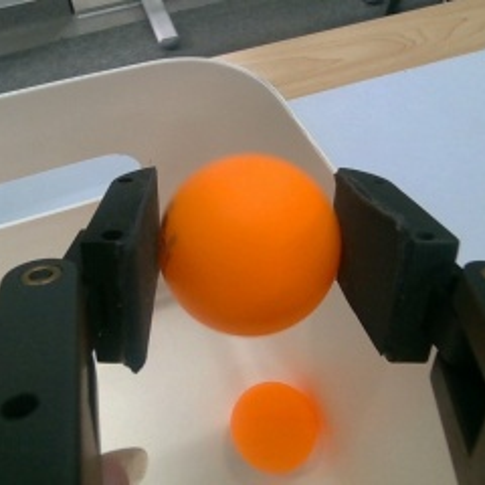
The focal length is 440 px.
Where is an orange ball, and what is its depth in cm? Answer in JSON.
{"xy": [275, 423], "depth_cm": 21.3}
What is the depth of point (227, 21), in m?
1.589
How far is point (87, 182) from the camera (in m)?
0.304
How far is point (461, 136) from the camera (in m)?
0.334
